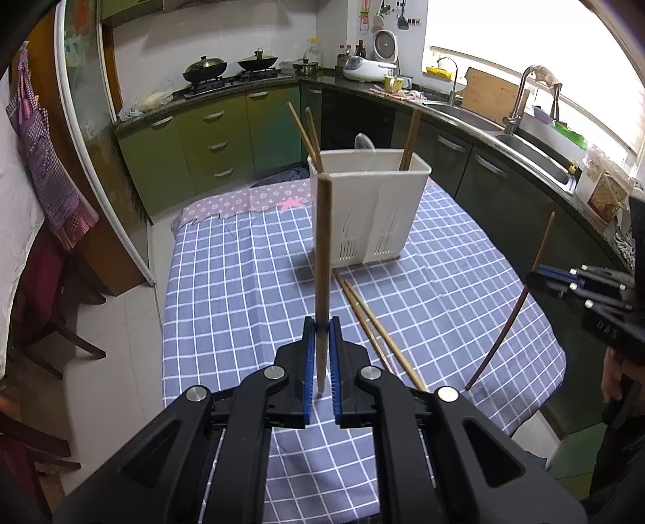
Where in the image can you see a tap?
[513,122]

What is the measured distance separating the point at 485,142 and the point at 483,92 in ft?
2.10

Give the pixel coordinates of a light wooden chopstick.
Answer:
(322, 241)

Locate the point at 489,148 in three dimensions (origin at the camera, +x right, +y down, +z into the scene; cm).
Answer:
(57.7, -39.3, 63.2)

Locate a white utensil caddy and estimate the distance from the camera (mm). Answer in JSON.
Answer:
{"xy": [370, 209], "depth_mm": 290}

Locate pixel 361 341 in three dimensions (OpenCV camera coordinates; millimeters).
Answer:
(51, 95, 293)

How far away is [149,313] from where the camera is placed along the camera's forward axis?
42.67 inches

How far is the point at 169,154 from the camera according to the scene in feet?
4.18

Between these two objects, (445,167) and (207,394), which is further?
(445,167)

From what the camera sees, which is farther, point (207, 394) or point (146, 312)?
point (146, 312)

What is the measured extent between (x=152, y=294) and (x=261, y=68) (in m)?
1.68

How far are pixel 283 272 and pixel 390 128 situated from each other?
979 mm

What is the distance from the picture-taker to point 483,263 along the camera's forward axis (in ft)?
1.24

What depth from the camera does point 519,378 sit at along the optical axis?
23.8 centimetres

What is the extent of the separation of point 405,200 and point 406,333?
0.555ft

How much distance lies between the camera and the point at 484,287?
0.34 m

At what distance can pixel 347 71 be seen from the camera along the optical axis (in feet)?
4.01

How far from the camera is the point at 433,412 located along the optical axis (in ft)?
0.20

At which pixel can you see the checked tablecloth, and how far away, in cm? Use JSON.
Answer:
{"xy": [242, 282], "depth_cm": 34.9}

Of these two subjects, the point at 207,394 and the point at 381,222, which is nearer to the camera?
the point at 207,394

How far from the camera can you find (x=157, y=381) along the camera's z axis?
860 millimetres
